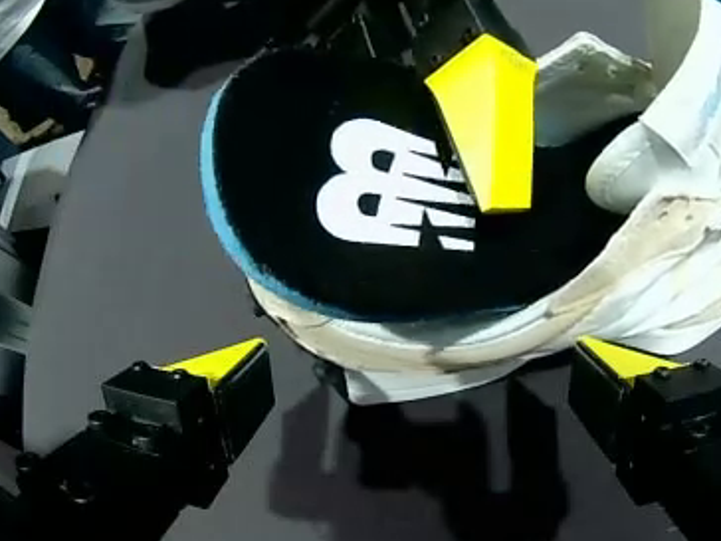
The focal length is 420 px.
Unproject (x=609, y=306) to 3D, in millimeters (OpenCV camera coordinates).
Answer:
(70, 13, 105)

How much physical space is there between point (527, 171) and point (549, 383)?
126 mm

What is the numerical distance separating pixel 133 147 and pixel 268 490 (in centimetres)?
27.0

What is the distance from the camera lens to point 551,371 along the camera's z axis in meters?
0.181

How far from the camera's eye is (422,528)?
0.170m

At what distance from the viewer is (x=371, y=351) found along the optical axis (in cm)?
12.0

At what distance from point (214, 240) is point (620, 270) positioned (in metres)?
0.220

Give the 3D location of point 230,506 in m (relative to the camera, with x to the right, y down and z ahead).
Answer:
(-0.072, 0.127, 0.191)

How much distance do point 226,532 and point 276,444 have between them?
6.3 centimetres

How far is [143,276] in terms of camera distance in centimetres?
25.2

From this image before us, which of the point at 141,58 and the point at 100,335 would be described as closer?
the point at 100,335

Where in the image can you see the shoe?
[710, 187]

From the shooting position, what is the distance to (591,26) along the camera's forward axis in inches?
9.65

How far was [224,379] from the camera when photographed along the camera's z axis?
9.0 cm

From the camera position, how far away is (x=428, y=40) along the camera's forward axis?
94mm

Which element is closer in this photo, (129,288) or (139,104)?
(129,288)

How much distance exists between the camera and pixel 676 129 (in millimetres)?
65

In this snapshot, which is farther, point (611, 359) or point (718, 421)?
point (611, 359)
